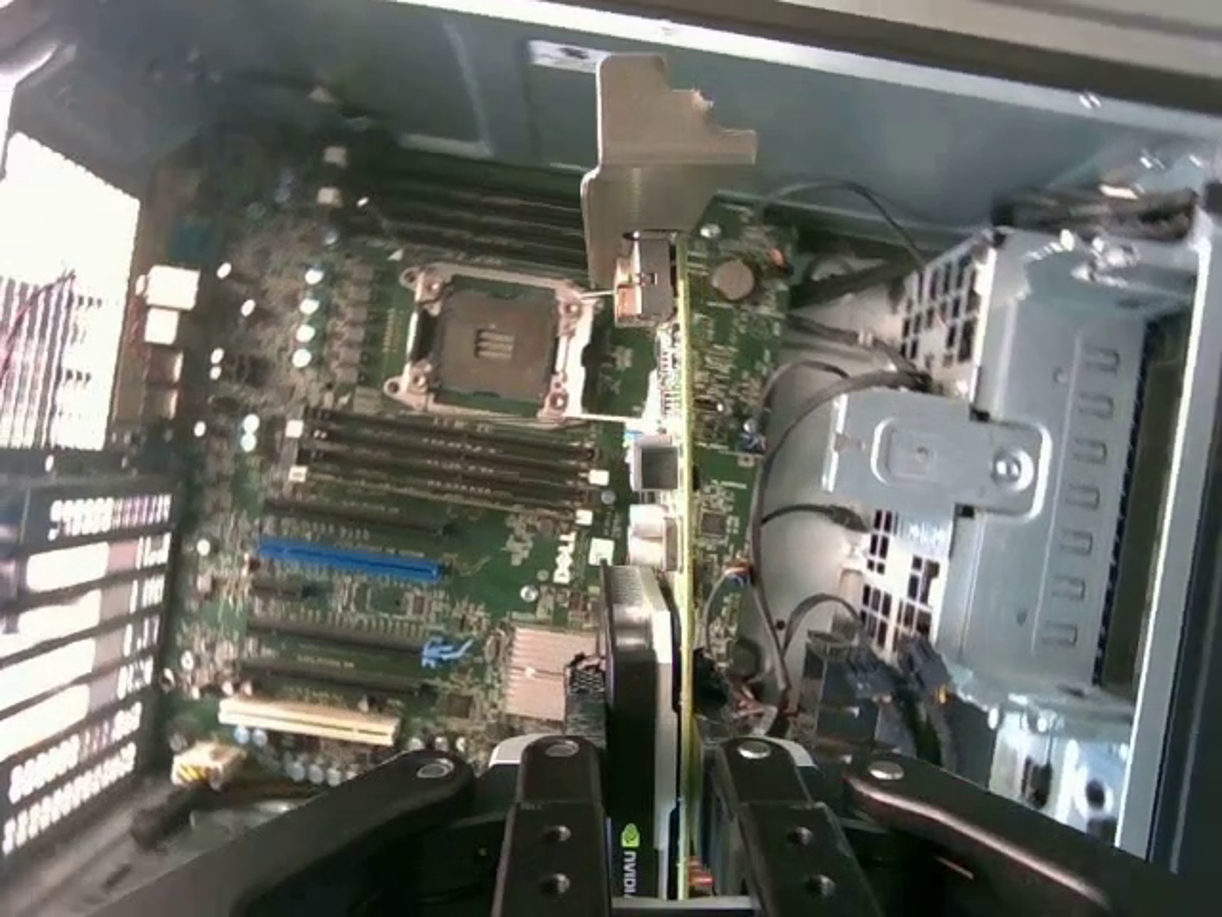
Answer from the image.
Does the silver bracket @ 909,453 measure less than 100 millimeters from side to side? -> Yes
What is the length of the silver bracket @ 909,453 at its widest or tallest, whichever is longer? Answer in millimeters. Just the number. -> 87
